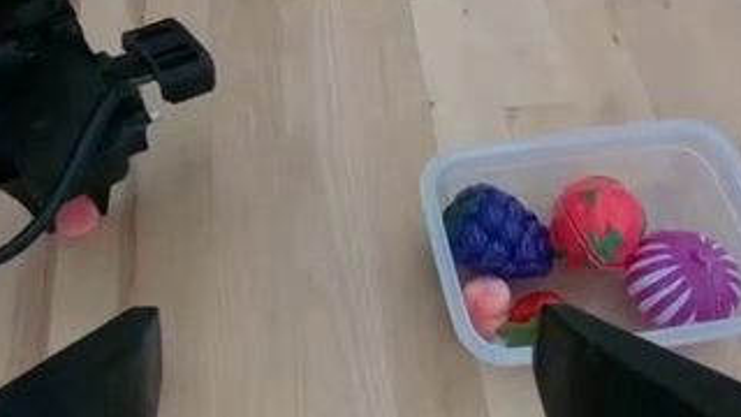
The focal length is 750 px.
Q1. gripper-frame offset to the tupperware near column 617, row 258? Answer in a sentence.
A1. Measured from the fingertips in the gripper's own frame, the tupperware near column 617, row 258 lies 0.164 m right, 0.102 m down and 0.251 m forward.

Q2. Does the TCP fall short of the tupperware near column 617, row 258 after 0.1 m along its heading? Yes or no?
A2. yes

